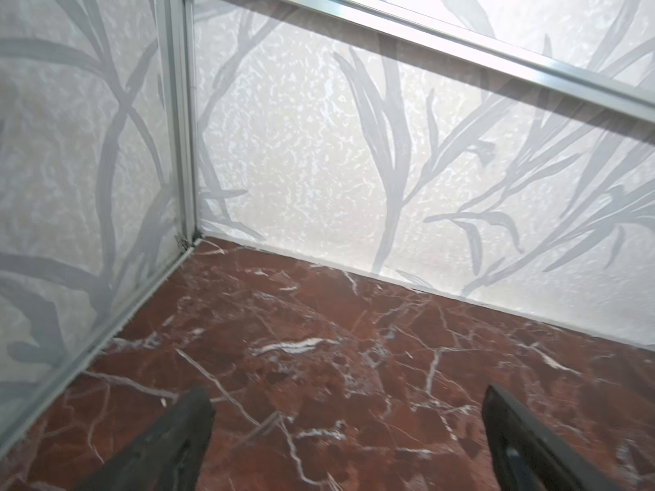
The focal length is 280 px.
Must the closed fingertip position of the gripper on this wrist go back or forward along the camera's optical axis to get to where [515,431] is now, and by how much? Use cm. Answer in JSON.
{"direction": "back", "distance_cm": 2.2}

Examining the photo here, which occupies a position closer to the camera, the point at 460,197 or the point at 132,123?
the point at 132,123

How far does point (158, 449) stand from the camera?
0.073 metres

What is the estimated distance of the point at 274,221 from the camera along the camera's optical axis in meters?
0.570

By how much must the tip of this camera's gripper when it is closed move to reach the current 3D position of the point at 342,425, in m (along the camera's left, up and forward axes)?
(-0.012, -0.149, 0.233)

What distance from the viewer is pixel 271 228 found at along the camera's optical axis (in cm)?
57.8

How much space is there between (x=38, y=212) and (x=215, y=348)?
0.231 metres

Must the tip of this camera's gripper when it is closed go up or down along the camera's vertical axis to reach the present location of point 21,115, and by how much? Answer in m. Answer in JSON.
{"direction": "up", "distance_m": 0.163}

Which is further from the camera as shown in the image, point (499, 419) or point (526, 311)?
point (526, 311)

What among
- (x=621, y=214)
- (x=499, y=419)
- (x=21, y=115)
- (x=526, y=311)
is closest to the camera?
(x=499, y=419)

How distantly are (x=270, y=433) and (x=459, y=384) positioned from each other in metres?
0.275

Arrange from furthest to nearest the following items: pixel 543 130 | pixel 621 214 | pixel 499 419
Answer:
1. pixel 621 214
2. pixel 543 130
3. pixel 499 419

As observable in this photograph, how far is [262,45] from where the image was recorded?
0.420 metres

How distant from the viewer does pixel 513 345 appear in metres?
0.485

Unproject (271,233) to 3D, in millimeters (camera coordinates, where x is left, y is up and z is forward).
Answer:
(114, 24, 584)

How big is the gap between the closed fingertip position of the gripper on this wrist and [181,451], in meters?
0.049

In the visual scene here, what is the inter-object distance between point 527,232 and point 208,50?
629 mm

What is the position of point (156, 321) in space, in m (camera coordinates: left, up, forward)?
(0.229, -0.096, 0.389)

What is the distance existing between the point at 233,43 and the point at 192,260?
32.9 centimetres

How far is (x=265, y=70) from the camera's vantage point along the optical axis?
1.430ft

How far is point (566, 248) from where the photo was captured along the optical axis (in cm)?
51.8

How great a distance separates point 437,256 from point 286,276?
310 millimetres

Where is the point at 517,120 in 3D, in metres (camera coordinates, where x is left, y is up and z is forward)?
(-0.307, 0.189, 0.424)

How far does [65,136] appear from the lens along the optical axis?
317 mm

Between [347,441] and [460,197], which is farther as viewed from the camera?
[460,197]

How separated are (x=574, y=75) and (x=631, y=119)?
0.472 ft

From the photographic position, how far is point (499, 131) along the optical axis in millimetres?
435
